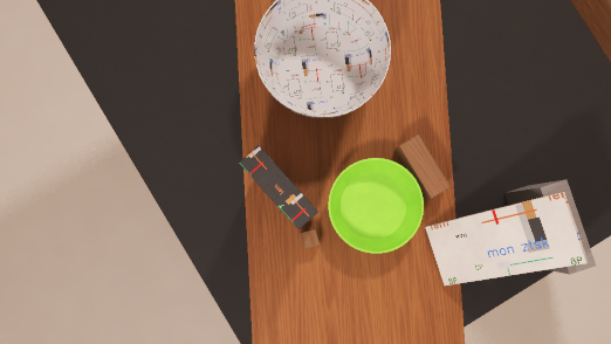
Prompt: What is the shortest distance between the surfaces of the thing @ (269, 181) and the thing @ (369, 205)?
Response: 18 mm

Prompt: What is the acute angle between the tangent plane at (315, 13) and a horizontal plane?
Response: 70 degrees

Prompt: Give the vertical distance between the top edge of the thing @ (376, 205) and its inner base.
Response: 31 mm

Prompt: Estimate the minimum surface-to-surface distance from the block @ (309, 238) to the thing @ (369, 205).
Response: 27 mm

